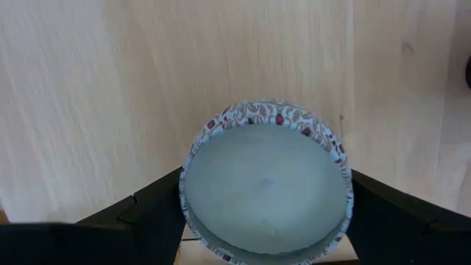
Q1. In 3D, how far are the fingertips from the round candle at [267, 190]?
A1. Roughly 1.6 centimeters.

